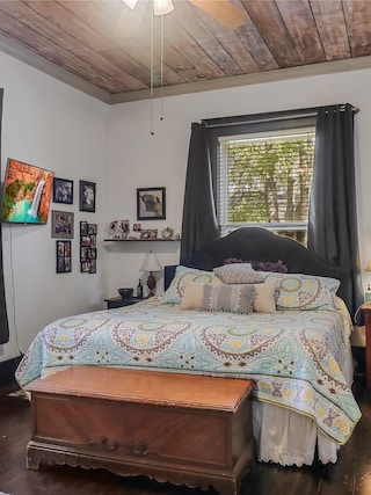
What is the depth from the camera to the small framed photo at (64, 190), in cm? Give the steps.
Edges: (63, 178), (63, 204)
Physical size across the line of sight ≈ 26.5 cm
Size in the image = 204 - 178 = 26 px
Focal length ≈ 450 px
Distance = focal length × physical size / size in the image = 450 × 26.5 / 26 = 458.7 cm
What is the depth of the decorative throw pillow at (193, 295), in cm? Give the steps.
Edges: (192, 281), (192, 309)
Physical size across the line of sight ≈ 22.5 cm
Size in the image = 309 - 281 = 28 px
Distance = focal length × physical size / size in the image = 450 × 22.5 / 28 = 361.6 cm
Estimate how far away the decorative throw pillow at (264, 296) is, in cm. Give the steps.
Edges: (268, 280), (267, 313)
Physical size across the line of sight ≈ 25.7 cm
Size in the image = √((268 - 267)² + (313 - 280)²) = 33 px
Distance = focal length × physical size / size in the image = 450 × 25.7 / 33 = 350.5 cm
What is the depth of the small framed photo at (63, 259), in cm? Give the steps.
Edges: (63, 240), (63, 273)
Physical size across the line of sight ≈ 34.3 cm
Size in the image = 273 - 240 = 33 px
Distance = focal length × physical size / size in the image = 450 × 34.3 / 33 = 467.7 cm
